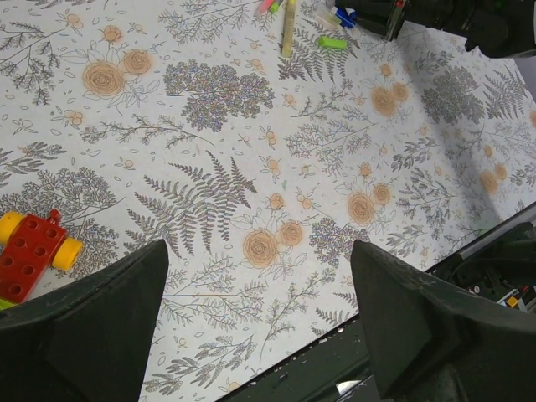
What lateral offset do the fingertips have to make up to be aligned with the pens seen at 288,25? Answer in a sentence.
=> The sideways correction needed to align the end effector with the pens seen at 288,25 is 3.2 centimeters right.
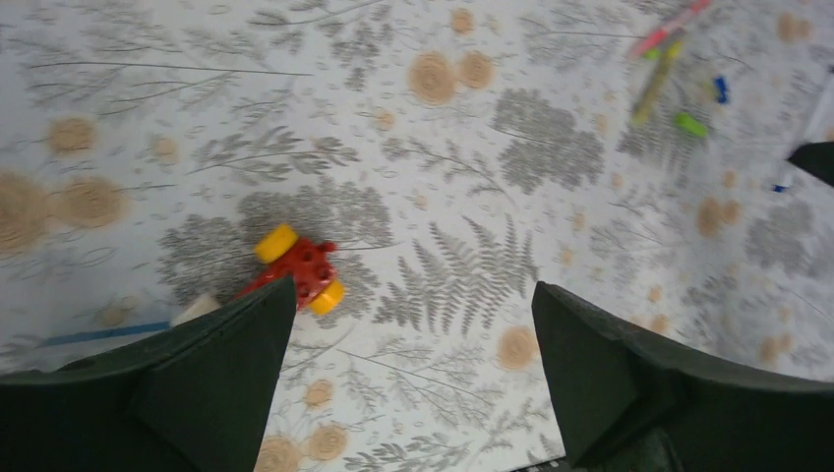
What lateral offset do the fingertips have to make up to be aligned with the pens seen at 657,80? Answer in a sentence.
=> The sideways correction needed to align the end effector with the pens seen at 657,80 is 24.1 centimeters right.
